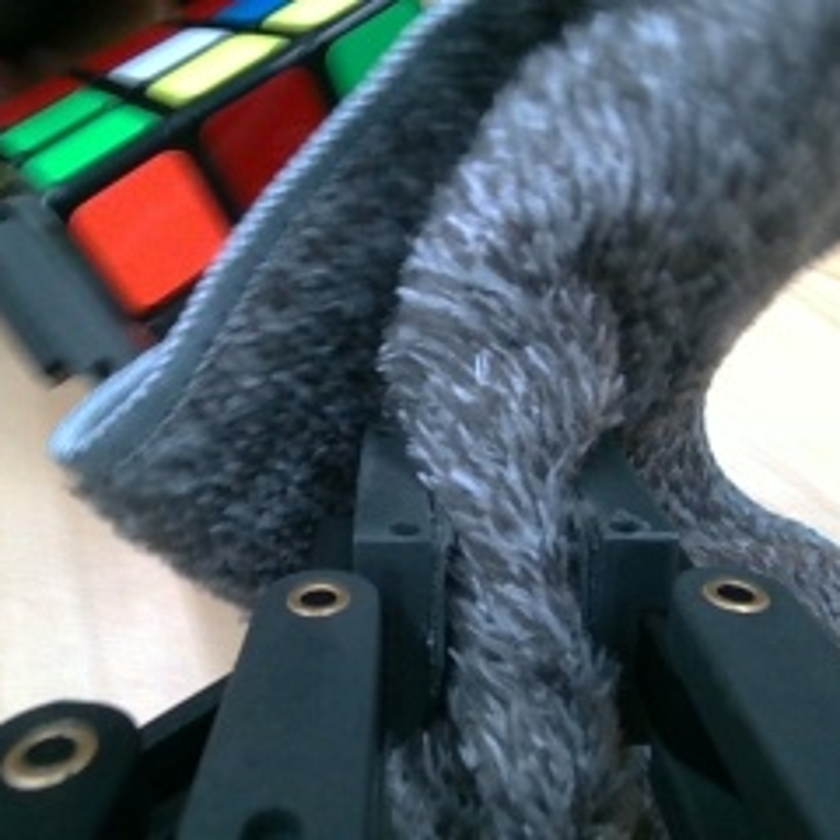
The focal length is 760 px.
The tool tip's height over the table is 9 cm.
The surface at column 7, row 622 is 0 cm above the table.
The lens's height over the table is 18 cm.
